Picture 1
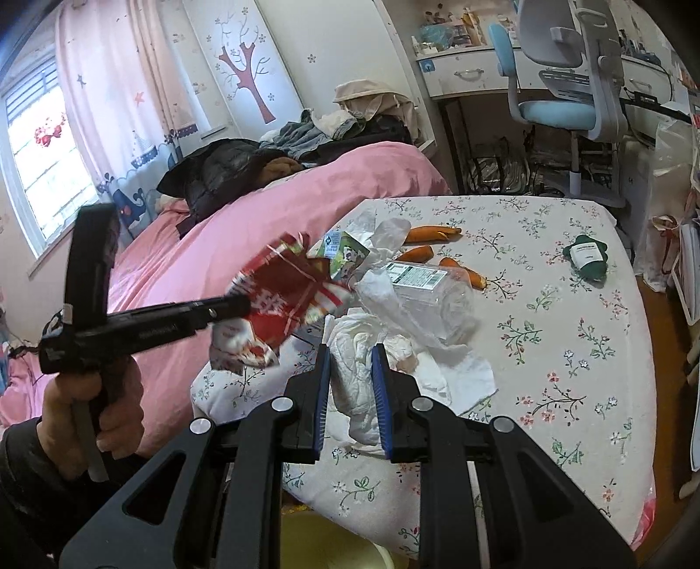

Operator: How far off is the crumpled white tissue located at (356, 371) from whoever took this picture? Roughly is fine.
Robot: Around 12 centimetres.
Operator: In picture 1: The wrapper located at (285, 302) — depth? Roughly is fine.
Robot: Somewhere near 23 centimetres.
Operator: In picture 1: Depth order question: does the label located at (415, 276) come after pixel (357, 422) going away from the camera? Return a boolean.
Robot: True
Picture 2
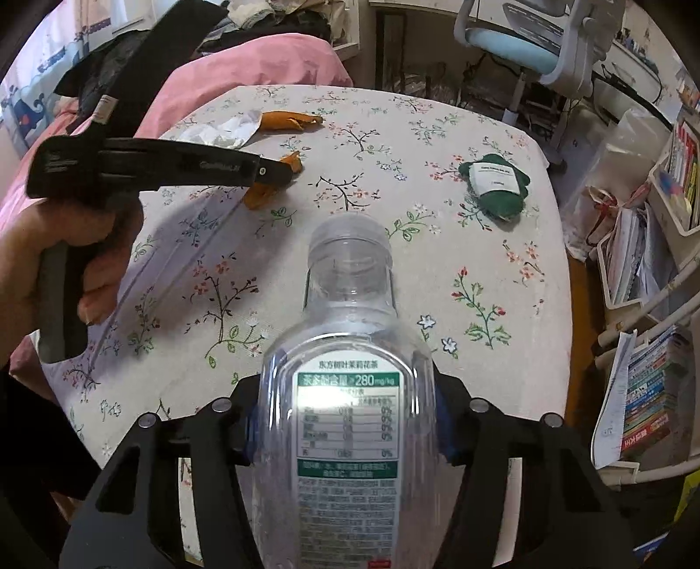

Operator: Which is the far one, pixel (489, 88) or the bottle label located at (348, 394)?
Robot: Pixel (489, 88) is further.
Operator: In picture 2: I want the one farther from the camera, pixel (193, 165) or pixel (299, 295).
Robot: Pixel (299, 295), it's more distant.
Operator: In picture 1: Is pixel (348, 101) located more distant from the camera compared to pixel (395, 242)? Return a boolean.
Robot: True
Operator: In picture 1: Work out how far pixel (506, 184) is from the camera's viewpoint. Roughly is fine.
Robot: Looks like 119 centimetres.
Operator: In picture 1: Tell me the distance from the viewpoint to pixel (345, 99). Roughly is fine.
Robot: Somewhere near 98 centimetres.
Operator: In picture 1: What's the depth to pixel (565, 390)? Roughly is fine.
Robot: 15 centimetres, roughly.
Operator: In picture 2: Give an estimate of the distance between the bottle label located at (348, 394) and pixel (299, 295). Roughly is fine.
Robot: Looks like 8 centimetres.
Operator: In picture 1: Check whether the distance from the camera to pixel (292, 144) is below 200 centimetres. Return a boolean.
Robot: True
